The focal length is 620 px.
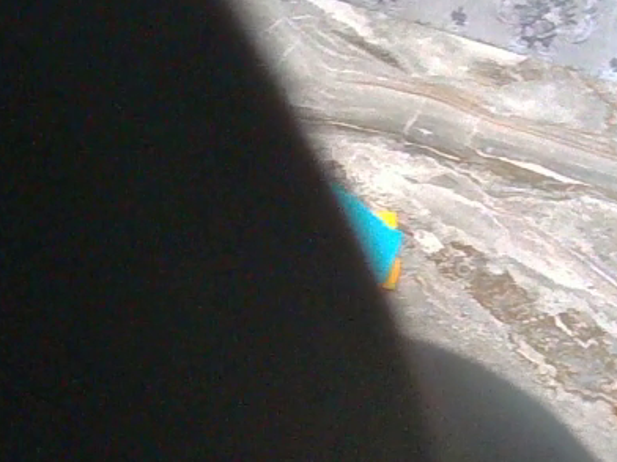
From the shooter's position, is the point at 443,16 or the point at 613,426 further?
the point at 443,16

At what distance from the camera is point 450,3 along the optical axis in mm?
448

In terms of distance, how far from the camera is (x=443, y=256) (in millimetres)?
339

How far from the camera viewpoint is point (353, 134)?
0.397m

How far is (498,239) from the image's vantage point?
0.347 meters

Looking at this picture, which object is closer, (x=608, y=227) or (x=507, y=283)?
(x=507, y=283)

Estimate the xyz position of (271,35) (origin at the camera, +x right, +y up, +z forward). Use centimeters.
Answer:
(-2.7, 14.3, 45.6)

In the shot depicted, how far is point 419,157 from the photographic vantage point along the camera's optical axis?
38.5 cm

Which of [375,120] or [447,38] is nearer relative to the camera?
[375,120]

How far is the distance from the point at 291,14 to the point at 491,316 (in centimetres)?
28.2

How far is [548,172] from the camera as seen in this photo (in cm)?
37.9

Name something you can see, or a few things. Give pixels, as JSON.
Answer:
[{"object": "brush", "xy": [52, 274]}]

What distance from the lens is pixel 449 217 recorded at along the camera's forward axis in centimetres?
35.6

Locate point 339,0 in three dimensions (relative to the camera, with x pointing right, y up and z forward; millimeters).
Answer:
(24, 180, 486)

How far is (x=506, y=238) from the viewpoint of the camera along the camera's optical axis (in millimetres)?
348

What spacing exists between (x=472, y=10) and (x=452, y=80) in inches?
2.29

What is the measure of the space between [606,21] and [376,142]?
176 millimetres

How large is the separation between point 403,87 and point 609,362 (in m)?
0.223
